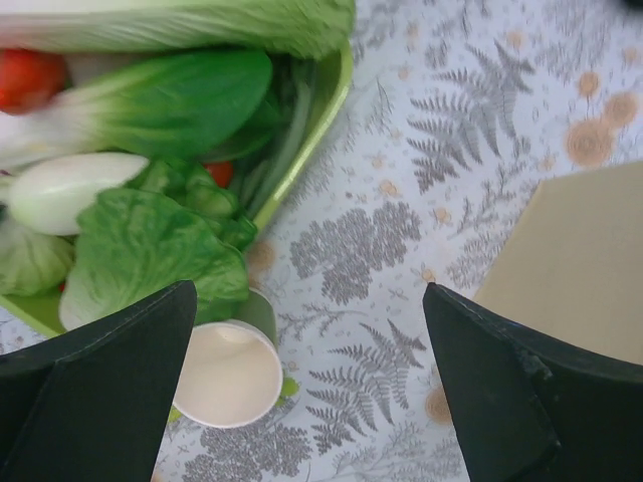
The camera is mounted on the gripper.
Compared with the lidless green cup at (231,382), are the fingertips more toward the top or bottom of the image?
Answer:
top
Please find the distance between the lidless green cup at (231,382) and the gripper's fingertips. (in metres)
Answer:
0.218
